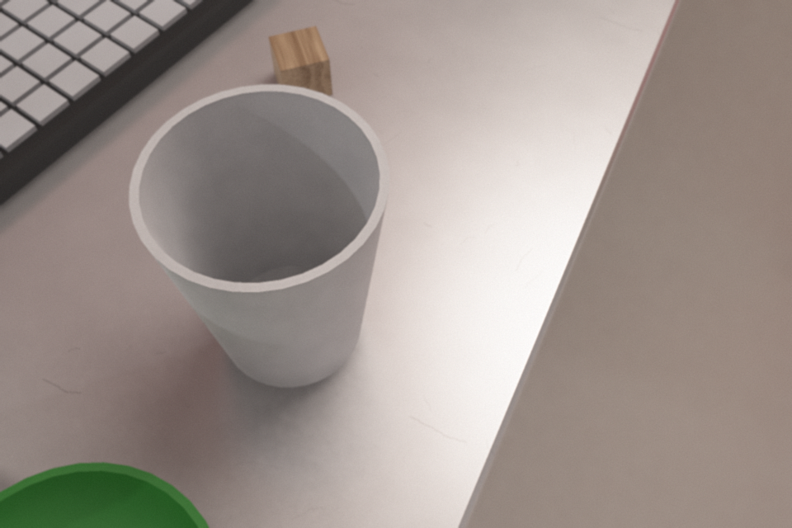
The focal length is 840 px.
Could you figure out which of the cube seen at (301, 60) and the spot at (171, 522) is farther away? Format: JSON
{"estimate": "cube seen at (301, 60)"}
please estimate depth for the spot at (49, 511)
Use centimeters. Format: JSON
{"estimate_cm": 28.8}
In this picture, how far from the camera is the spot at (368, 278)? Use centimeters. Format: JSON
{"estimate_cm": 28.5}
What distance separates the cup seen at (266, 222) from the camera? Use centimeters. Format: JSON
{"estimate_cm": 32.8}
Does the spot at (348, 341) appear deeper in the image than the spot at (495, 2)? Format: JSON
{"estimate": false}
Estimate how far from the lens the spot at (398, 460) is. Use centimeters. Format: JSON
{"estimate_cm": 31.1}
